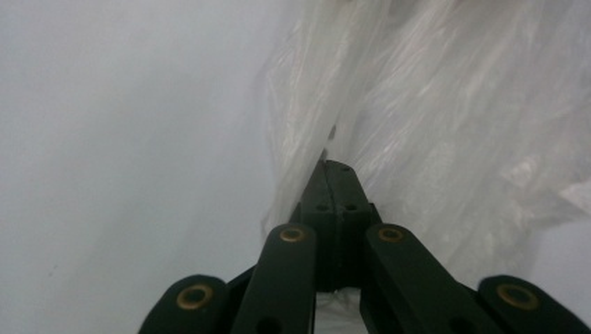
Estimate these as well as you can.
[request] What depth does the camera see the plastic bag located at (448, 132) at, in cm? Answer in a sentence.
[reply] The plastic bag located at (448, 132) sits about 15.0 cm away.
